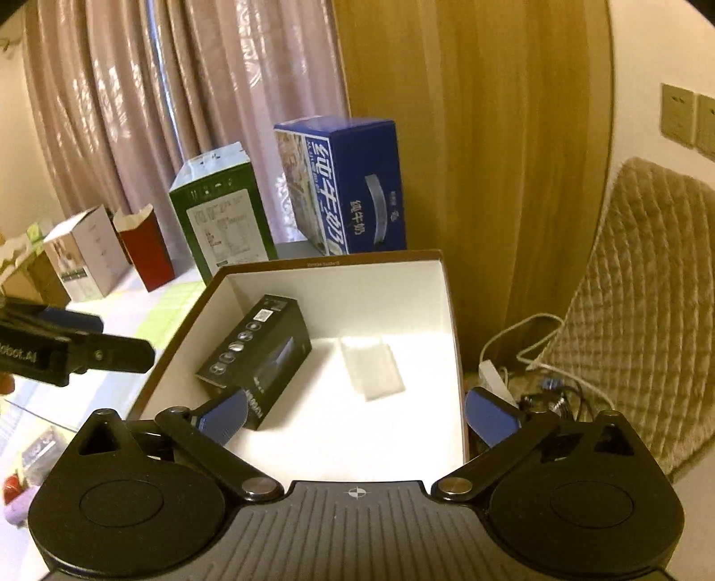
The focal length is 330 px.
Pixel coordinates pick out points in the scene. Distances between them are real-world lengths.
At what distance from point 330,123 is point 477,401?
16.54 inches

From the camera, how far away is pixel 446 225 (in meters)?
0.59

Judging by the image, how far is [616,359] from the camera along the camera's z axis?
440 millimetres

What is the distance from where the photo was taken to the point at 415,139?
49.4cm

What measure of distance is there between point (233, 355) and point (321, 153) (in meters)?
0.26

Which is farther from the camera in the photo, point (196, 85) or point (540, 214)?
point (196, 85)

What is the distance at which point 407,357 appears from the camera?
14.46 inches

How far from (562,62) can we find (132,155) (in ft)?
5.49

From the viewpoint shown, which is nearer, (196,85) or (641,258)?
(641,258)

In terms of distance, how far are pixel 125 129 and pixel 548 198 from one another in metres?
1.68

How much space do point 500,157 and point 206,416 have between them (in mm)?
590

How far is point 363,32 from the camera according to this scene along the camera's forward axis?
0.38 m

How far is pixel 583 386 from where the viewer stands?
1.794 feet

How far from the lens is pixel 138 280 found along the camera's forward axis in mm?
631

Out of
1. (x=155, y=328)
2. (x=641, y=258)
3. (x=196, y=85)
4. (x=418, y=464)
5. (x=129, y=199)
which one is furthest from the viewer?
(x=129, y=199)

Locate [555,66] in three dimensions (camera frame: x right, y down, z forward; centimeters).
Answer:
(34.0, -41.6, 38.1)

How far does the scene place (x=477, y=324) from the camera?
741 mm

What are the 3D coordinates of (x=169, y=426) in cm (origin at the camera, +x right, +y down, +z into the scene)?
(-5.0, 3.1, 7.5)

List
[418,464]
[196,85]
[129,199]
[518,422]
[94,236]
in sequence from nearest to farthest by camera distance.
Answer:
[518,422] → [418,464] → [94,236] → [196,85] → [129,199]

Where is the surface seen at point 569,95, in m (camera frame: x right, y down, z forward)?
(0.377, -0.379, 0.410)

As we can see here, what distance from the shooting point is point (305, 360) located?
0.39 metres

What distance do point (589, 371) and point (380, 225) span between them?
485mm

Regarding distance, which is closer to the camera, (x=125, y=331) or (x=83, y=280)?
(x=125, y=331)
